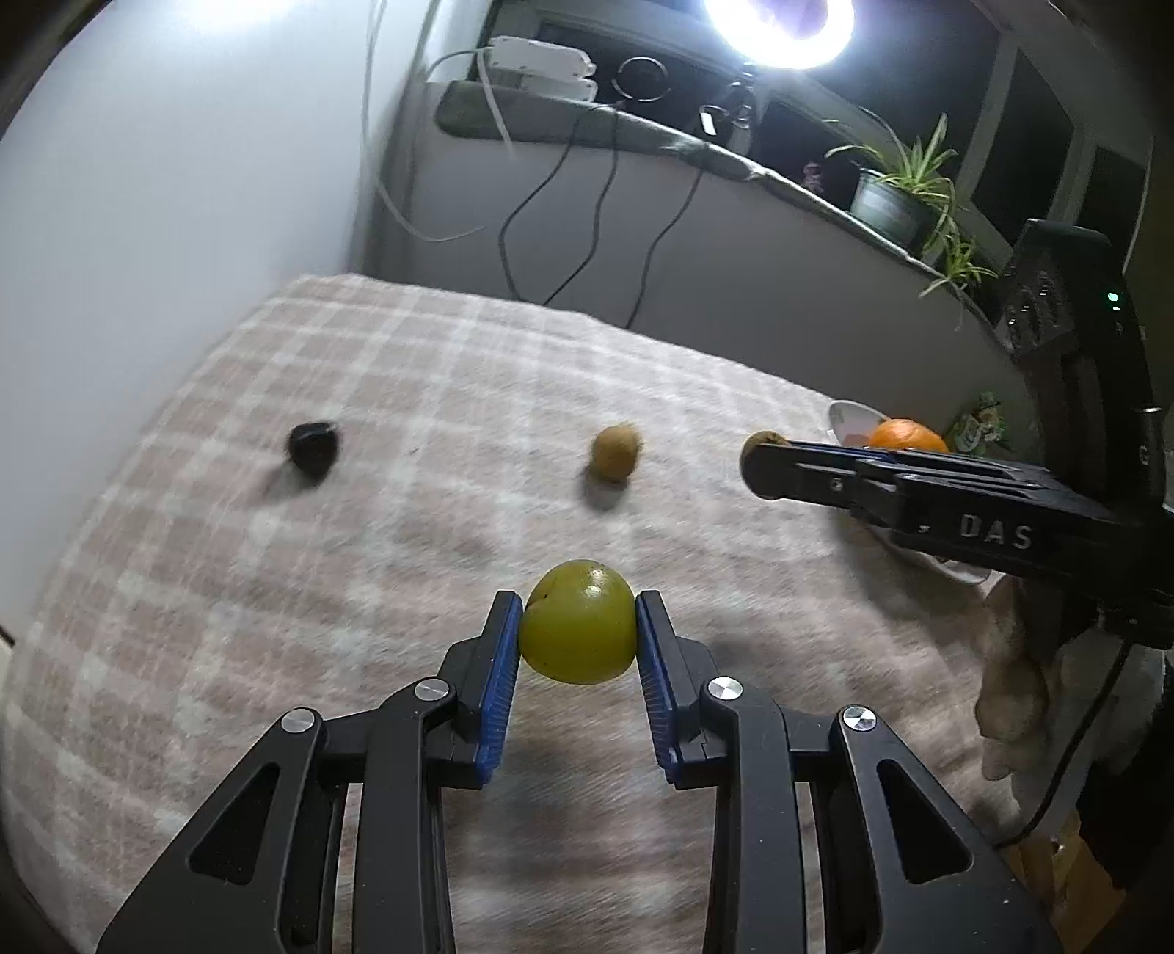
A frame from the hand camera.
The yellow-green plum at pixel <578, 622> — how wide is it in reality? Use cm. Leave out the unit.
3
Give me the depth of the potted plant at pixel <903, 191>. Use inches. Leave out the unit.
19
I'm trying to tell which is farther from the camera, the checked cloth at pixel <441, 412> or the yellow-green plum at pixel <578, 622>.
checked cloth
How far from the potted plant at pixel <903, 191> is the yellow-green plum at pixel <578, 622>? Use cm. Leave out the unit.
86
